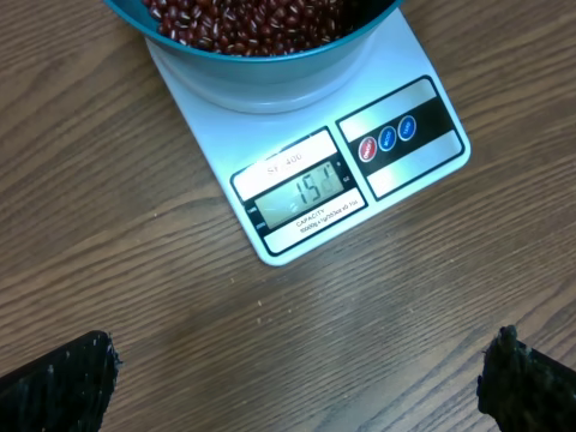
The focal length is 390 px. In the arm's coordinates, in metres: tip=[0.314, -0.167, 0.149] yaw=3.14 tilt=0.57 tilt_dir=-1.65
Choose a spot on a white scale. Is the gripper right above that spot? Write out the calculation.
White scale: at (324, 145)
Going straight down, the gripper lands at: (291, 298)
Error right in the picture ≈ 0.019 m
Error up in the picture ≈ 0.093 m
Picture right, in the arm's axes = (cos(yaw), sin(yaw)) = (cos(3.14), sin(3.14)) = (-1.000, 0.002)
Picture up, in the arm's axes = (-sin(yaw), cos(yaw)) = (-0.002, -1.000)
Move = error right * picture right + error up * picture up = 0.019 * (-1.000, 0.002) + 0.093 * (-0.002, -1.000) = (-0.019, -0.093) m
New position = tip + move = (0.314, -0.167) + (-0.019, -0.093) = (0.295, -0.260) m
Distance to move = sqrt((-0.019)^2 + (-0.093)^2) = 0.095 m
Lined up (within 0.02 m)? 0.095 >= 0.02, so no
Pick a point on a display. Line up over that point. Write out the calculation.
Display: at (313, 186)
Going straight down, the gripper lands at: (291, 298)
Error right in the picture ≈ 0.012 m
Error up in the picture ≈ 0.068 m
Picture right, in the arm's axes = (cos(yaw), sin(yaw)) = (cos(3.14), sin(3.14)) = (-1.000, 0.002)
Picture up, in the arm's axes = (-sin(yaw), cos(yaw)) = (-0.002, -1.000)
Move = error right * picture right + error up * picture up = 0.012 * (-1.000, 0.002) + 0.068 * (-0.002, -1.000) = (-0.012, -0.068) m
New position = tip + move = (0.314, -0.167) + (-0.012, -0.068) = (0.302, -0.235) m
Distance to move = sqrt((-0.012)^2 + (-0.068)^2) = 0.069 m
Lined up before moving (within 0.02 m)? 0.069 >= 0.02, so no
